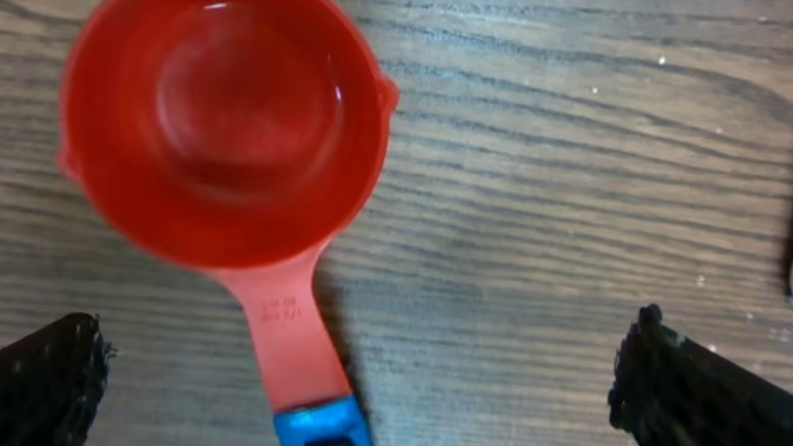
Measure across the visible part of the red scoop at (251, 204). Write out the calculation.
Actual size ≈ 5.5 cm
Endpoints: (87, 194), (357, 211)
Size in pixels = √((357 − 87)² + (211 − 194)²) = 271 px
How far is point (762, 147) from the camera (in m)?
0.148
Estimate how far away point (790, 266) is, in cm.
15.5
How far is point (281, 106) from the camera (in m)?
0.136
